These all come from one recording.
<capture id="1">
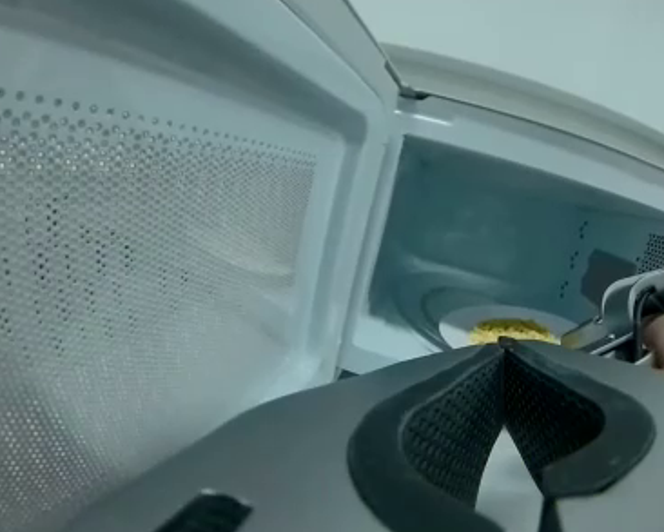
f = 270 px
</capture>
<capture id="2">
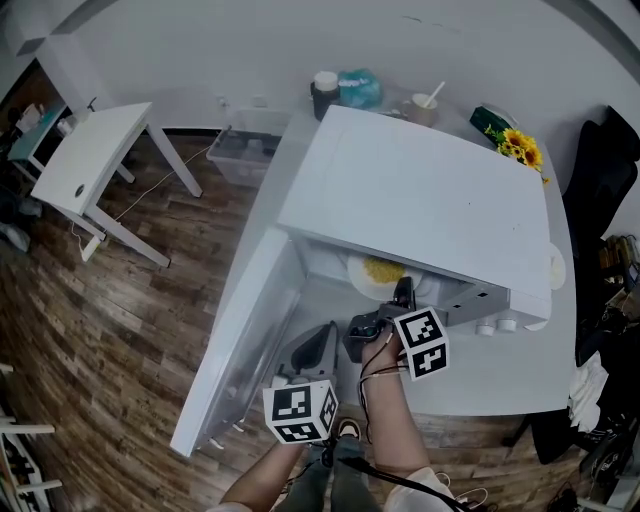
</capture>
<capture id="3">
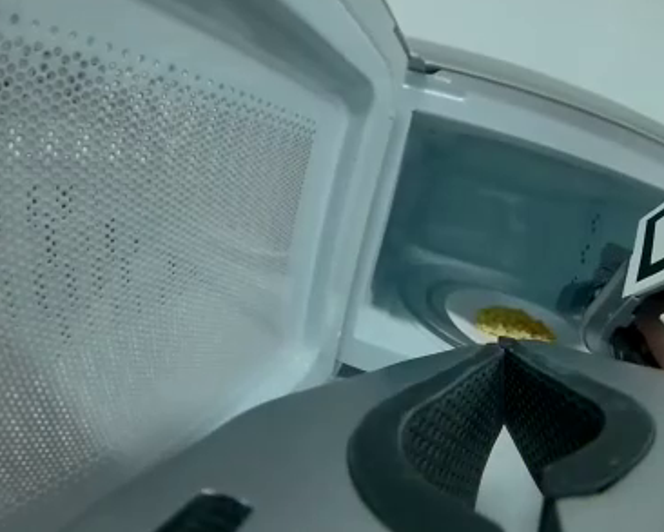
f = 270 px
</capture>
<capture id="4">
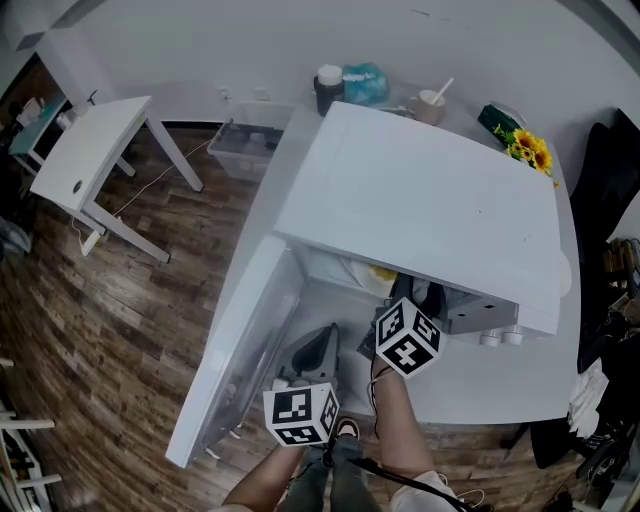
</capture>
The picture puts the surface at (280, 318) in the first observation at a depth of 0.152 metres.
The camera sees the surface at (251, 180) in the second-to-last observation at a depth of 0.095 metres.
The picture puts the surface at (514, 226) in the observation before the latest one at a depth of 0.373 metres.
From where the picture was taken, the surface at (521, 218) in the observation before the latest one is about 0.363 metres away.
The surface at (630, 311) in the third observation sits 0.089 metres from the camera.
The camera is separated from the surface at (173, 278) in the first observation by 0.084 metres.
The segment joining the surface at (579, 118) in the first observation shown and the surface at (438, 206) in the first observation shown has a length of 1.093 metres.
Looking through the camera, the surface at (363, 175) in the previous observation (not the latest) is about 0.150 metres away.
